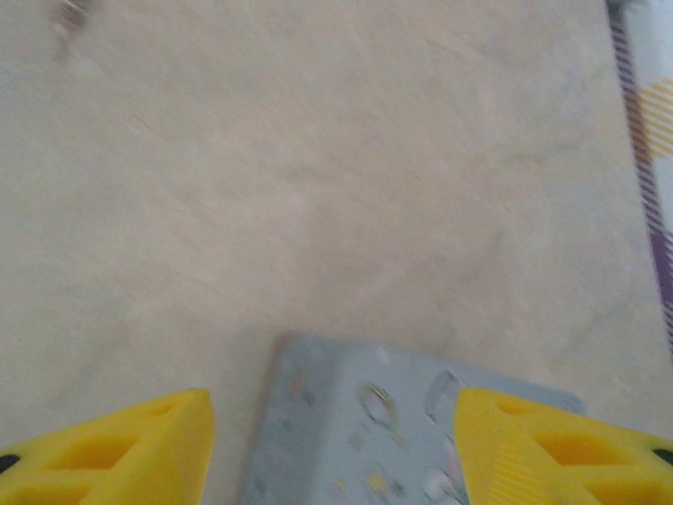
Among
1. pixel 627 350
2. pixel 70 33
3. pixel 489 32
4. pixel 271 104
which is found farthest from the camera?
pixel 627 350

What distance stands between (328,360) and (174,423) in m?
0.10

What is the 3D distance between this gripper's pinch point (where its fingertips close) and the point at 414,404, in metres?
0.10

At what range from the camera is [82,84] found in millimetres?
195

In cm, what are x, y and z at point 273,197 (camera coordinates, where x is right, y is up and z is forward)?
(-3.3, 3.3, 23.8)

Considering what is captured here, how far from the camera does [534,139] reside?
36.6cm

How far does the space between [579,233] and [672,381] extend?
0.22 metres

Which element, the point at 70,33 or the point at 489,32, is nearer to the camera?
the point at 70,33

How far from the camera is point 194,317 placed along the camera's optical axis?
211 millimetres

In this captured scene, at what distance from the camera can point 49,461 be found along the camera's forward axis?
0.208 feet

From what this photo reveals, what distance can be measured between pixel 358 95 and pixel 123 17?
141mm

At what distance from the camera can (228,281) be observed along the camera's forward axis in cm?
22.1

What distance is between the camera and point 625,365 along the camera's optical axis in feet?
1.33

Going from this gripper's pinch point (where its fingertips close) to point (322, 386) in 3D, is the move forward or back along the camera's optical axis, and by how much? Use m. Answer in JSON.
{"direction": "forward", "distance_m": 0.078}

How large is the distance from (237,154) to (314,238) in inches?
2.59

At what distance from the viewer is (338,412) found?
16.2cm

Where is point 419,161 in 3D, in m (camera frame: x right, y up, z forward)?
(0.063, 0.066, 0.295)

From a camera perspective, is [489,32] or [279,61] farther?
[489,32]

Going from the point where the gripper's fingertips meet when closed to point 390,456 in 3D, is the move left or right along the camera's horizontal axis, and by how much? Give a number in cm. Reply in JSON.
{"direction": "right", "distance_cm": 2.4}

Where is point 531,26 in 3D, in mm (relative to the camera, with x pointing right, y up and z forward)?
(187, 211, 379)

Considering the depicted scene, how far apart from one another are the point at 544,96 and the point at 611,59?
14.5 centimetres

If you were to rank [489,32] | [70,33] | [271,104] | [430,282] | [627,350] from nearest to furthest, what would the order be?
[70,33] → [271,104] → [430,282] → [489,32] → [627,350]

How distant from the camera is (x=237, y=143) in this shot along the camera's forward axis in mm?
231

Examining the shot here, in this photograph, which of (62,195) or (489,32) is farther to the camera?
(489,32)

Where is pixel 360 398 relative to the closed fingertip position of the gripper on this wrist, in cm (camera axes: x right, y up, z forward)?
(1.1, -2.3, 7.4)

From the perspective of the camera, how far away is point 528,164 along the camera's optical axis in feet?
1.18

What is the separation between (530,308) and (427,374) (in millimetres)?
200
